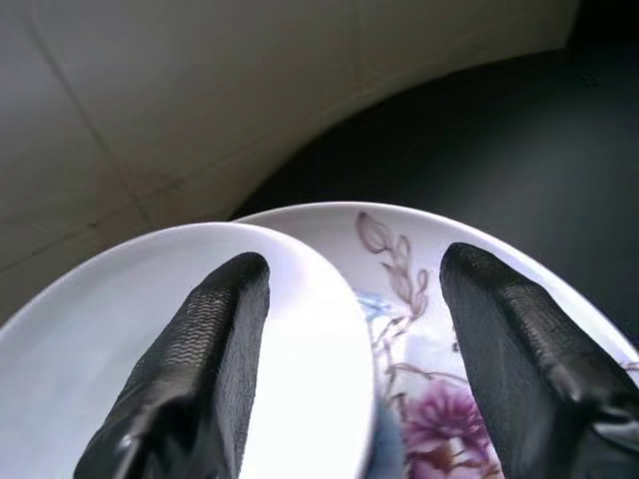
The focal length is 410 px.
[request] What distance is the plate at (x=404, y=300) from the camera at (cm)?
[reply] That's 16.5cm.
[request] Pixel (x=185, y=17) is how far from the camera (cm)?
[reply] It's about 22.4cm away.
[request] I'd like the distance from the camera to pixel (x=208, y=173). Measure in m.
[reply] Roughly 0.285m.
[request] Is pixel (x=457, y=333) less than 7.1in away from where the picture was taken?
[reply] yes
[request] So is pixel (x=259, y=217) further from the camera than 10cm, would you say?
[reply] yes
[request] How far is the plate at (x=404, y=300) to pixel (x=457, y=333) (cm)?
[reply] It comes to 7.0cm.
